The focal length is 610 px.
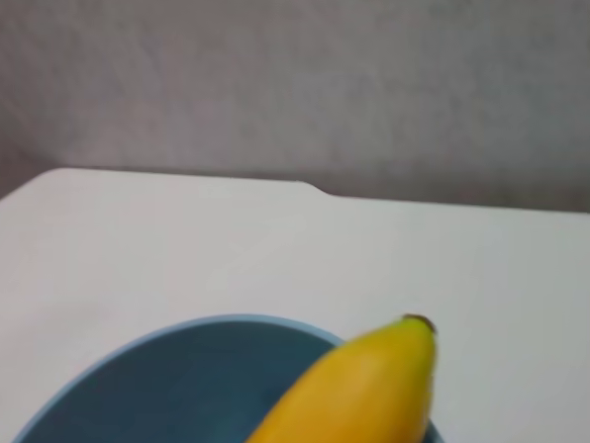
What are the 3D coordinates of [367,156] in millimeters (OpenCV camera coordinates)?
(69, -62, 579)

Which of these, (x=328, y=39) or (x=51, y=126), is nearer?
(x=328, y=39)

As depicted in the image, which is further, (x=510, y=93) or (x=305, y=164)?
(x=305, y=164)

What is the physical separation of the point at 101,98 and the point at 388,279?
414 millimetres

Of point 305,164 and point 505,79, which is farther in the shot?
point 305,164

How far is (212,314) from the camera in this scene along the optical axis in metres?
0.47

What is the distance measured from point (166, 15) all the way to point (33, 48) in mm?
195

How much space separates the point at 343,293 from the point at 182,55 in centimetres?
30.8

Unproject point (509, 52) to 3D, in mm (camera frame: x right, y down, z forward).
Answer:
(165, -131, 472)

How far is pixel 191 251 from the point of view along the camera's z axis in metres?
0.56

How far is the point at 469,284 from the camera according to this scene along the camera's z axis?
43.8 centimetres

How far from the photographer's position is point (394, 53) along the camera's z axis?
51.4 centimetres

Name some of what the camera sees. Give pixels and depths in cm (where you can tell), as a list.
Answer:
- bowl (175,386)
- banana (366,397)
- table (175,245): 57.1 cm

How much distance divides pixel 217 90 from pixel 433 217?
254 millimetres

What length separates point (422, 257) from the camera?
47.7 centimetres

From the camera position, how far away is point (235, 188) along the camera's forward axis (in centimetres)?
64.5

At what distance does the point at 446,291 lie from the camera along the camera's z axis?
17.21 inches

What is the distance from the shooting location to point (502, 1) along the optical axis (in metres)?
0.46
